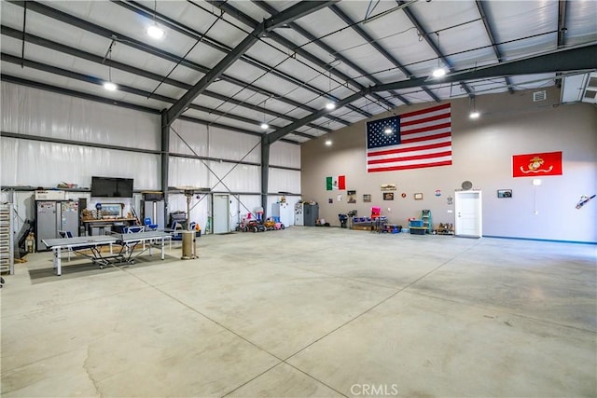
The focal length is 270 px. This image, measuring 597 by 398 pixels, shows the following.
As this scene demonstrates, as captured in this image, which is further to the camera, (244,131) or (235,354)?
(244,131)

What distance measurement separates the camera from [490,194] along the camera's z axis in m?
10.7

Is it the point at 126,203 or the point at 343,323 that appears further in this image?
the point at 126,203

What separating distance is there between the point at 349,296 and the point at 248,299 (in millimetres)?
1554

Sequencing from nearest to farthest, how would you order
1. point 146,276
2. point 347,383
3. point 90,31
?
point 347,383 → point 146,276 → point 90,31

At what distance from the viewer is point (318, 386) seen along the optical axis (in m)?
2.16

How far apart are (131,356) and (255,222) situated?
11326mm

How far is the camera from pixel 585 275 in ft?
17.6

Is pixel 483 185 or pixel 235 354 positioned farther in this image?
pixel 483 185

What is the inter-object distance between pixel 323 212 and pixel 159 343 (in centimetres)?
1386

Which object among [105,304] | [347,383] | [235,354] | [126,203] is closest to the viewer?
[347,383]

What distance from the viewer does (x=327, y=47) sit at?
26.1 feet

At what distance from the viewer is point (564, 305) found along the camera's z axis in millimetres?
3848

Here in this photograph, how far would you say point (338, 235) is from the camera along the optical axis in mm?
12141

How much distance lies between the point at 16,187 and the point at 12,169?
57cm

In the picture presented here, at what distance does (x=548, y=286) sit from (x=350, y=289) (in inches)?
136

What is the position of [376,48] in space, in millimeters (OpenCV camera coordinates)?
(2275, -4414, 7914)

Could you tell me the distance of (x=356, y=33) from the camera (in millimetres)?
7258

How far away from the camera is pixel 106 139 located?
32.6ft

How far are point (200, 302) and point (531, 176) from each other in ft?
38.6

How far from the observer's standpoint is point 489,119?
10.7m

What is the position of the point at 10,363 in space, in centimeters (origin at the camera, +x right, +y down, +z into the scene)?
(-263, 151, 248)

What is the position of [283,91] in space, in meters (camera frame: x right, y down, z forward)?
(-0.61, -4.28, 10.82)
